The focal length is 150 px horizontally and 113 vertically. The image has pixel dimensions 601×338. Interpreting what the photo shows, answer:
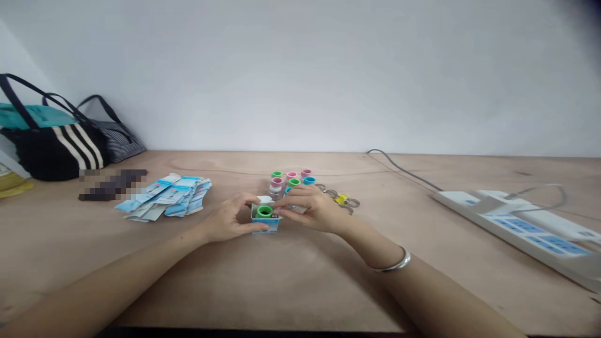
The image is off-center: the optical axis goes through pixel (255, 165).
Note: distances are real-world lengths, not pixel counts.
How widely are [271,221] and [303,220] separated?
57 millimetres

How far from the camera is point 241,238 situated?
0.28 metres

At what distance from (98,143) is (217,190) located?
45.4 centimetres

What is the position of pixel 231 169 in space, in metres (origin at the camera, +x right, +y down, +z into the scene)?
(-0.079, 0.018, 0.498)

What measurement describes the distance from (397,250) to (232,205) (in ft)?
0.75

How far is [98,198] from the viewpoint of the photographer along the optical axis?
37.7 cm

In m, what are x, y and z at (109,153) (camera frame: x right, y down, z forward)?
(-0.511, -0.057, 0.528)

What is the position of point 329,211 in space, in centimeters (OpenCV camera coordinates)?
(10.5, 8.5, 21.2)

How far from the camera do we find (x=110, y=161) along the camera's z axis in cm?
54.8

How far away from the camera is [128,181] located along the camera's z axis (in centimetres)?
44.8

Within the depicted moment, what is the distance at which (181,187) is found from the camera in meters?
0.36

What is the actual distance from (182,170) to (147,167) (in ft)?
0.47

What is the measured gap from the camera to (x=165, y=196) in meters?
0.33

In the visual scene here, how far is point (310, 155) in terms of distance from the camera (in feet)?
2.10

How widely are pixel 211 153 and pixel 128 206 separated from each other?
37.0 cm

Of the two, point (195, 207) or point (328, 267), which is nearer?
point (328, 267)

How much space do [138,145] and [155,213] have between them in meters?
0.45

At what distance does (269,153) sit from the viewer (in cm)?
64.6

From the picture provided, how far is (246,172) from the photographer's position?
48.5cm
